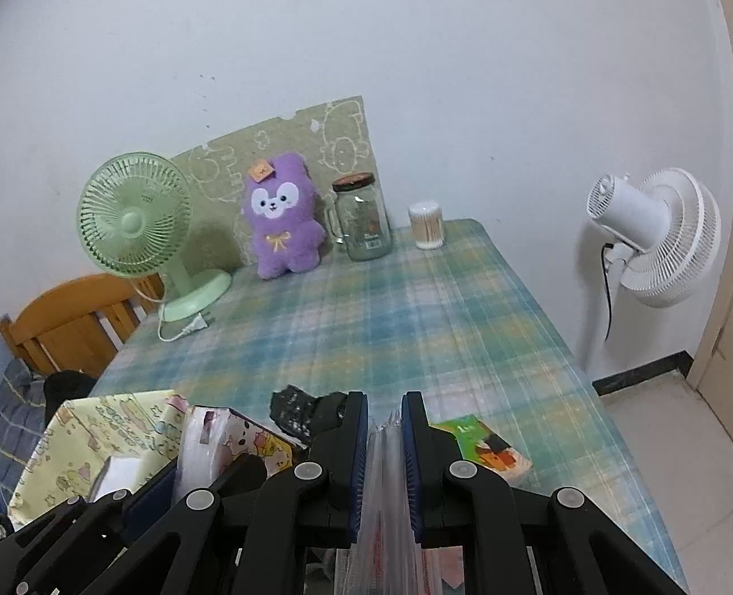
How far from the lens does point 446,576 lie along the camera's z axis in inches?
6.49

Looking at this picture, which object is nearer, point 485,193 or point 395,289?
point 395,289

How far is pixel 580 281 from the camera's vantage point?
29.42 inches

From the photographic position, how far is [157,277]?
0.737 m

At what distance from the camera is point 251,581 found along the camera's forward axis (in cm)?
4.3

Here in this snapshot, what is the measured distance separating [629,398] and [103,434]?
1397mm

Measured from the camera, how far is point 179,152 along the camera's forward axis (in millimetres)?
598

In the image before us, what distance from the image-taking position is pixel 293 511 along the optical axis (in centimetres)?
6.3

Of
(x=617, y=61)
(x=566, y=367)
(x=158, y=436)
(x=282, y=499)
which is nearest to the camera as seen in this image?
(x=282, y=499)

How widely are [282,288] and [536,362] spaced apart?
0.423 m

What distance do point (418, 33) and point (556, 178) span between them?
405mm

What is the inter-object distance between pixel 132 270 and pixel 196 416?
0.512m

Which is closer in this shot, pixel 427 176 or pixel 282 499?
pixel 282 499

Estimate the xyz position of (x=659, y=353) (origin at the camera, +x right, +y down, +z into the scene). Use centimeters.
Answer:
(102.8, 18.2, 89.0)

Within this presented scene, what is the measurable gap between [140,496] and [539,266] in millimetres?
812

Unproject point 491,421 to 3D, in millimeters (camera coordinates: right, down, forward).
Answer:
(105, 105, 267)

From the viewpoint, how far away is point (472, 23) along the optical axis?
18.78 inches

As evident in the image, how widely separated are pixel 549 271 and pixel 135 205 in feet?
2.788

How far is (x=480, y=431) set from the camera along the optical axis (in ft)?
0.772

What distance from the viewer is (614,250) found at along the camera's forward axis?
0.537 metres

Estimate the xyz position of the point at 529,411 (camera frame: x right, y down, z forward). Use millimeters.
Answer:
(139, 97, 264)

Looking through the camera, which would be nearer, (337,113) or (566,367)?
(566,367)

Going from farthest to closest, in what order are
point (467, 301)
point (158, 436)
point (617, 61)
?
point (617, 61), point (467, 301), point (158, 436)
